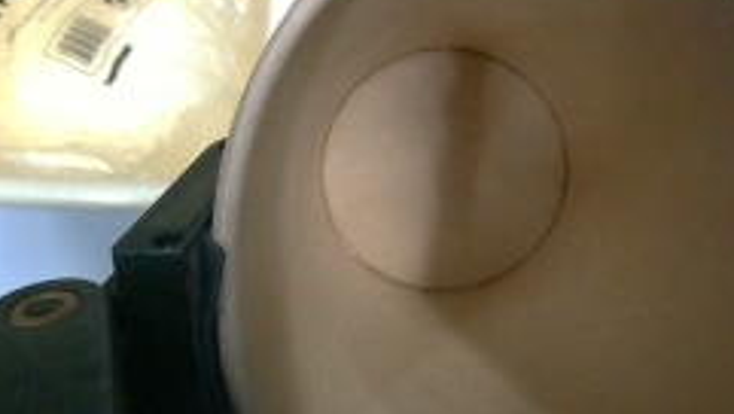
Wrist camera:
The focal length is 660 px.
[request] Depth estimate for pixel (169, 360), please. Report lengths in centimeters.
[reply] Roughly 7.4 centimeters.
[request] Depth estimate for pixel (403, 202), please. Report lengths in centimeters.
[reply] Roughly 13.4 centimeters.
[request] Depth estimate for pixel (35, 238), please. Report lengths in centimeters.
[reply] Roughly 34.6 centimeters.
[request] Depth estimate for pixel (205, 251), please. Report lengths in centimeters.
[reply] Roughly 7.3 centimeters.
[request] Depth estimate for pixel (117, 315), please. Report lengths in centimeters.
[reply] Roughly 7.3 centimeters.
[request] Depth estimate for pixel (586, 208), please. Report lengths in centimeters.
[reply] Roughly 11.6 centimeters.
